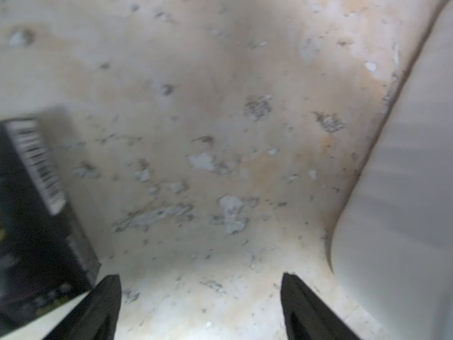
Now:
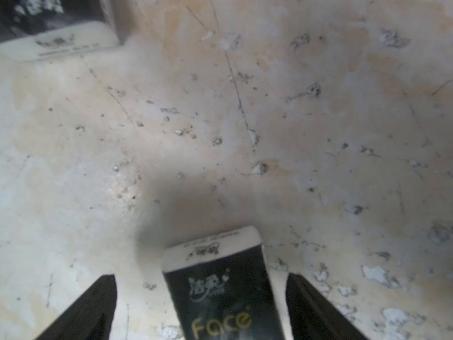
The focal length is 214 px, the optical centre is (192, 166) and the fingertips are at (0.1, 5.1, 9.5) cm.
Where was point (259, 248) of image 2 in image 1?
[2, 125]
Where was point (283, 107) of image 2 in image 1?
out of view
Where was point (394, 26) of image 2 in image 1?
out of view
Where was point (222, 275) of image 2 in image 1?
out of view
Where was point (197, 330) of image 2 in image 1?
out of view
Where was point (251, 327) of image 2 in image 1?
[6, 241]
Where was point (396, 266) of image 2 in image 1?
[222, 150]
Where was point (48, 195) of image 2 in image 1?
out of view
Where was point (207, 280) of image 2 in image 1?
out of view
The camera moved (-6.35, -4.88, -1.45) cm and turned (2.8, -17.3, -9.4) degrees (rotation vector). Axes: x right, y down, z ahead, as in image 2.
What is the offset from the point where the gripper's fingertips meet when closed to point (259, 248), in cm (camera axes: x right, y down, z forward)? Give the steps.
In image 1: (2, 125)
Lens distortion: small
With the camera's turn undone = (2, 125) rotated by (-2.8, 17.3, 9.4) degrees = (103, 122)
Shift in x = 103 - 259 = -156 px
Pixels from centre = 103 - 192 = -89 px
Depth = (focal length × move right - pixels from centre × move ahead) / shift = (214 × (-6.35) - (-89) × (-1.45)) / (-156) = (-1358.9 - 129.05) / (-156) = -1487.95 / (-156) = 9.5 cm
Right of the camera ≈ 3.0 cm
Down from the camera ≈ 3.4 cm
From the fingertips = (right, down, depth) - fingertips = (3.0, 3.4, 9.5) - (0.1, 5.1, 9.5) = (2.9, -1.7, 0.0) cm
Between the fingers? maybe
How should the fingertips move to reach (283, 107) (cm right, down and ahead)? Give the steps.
In image 1: out of view, so can't triangulate
Depth ≈ 10.5 cm
Right of the camera ≈ 4.5 cm
Down from the camera ≈ -2.7 cm
From the fingertips = (right, down, depth) - fingertips = (4.5, -2.7, 10.5) - (0.1, 5.1, 9.5) = (4.4, -7.8, 1.0) cm
Between the fingers? no
